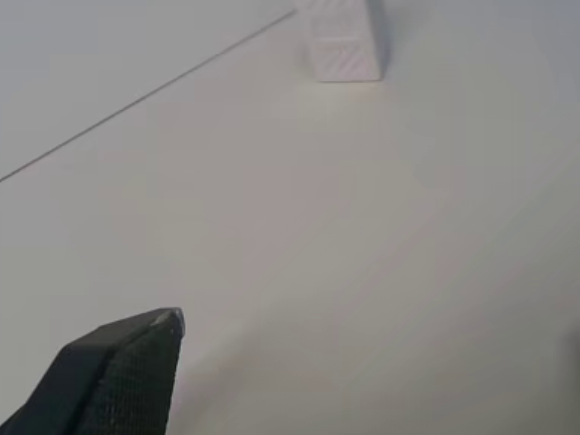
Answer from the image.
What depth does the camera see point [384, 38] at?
175 mm.
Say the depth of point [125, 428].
74 mm.
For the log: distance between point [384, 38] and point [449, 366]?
104 mm.
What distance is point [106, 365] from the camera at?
72 mm.
